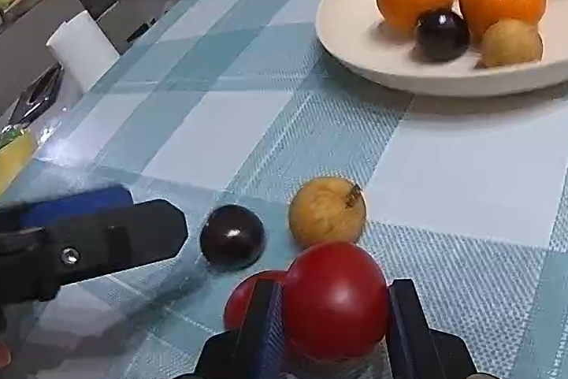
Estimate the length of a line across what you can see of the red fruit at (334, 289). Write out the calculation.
Real size ≈ 3.0 cm
Endpoints: (334, 242), (334, 362)
Size in the image = 362 - 242 = 120 px
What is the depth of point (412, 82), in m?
0.195
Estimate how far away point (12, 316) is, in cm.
23.9
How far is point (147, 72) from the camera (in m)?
0.393
